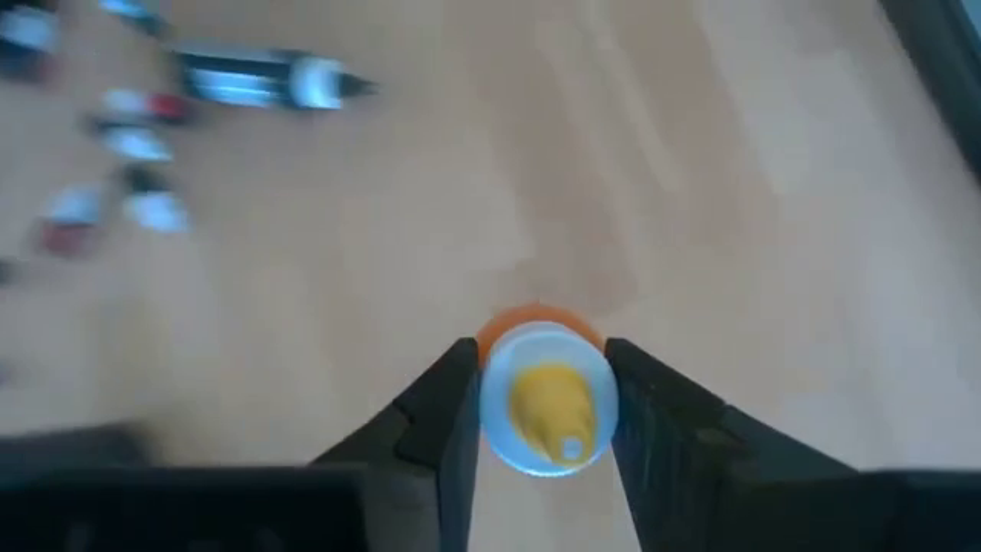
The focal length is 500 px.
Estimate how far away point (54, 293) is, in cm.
30.7
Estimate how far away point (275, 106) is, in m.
0.304
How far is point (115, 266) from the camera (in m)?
0.306
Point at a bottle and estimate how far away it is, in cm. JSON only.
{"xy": [239, 77], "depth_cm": 28.1}
